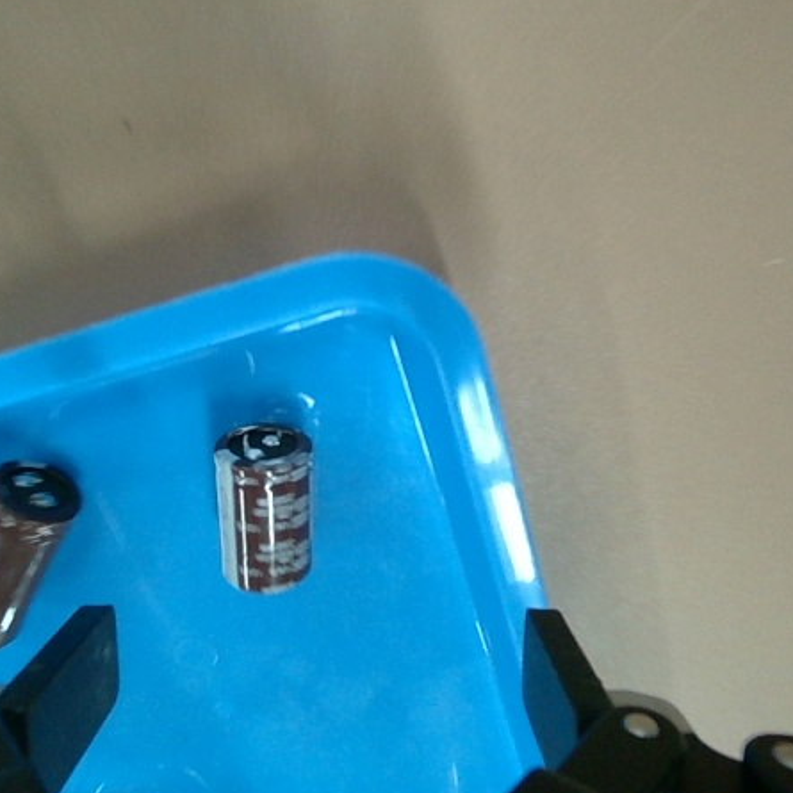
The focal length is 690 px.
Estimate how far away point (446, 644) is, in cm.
26.1
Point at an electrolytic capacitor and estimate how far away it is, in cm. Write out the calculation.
Position in the image: (266, 506)
Endpoints: (261, 425), (273, 592)
Size in the image = sqrt((273 - 261)^2 + (592 - 425)^2) = 167 px
True size: about 5.4 cm
Depth = focal length * true size / size in the image = 690 * 5.4 / 167 = 22.3 cm
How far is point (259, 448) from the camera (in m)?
0.214
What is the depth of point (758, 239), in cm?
20.5
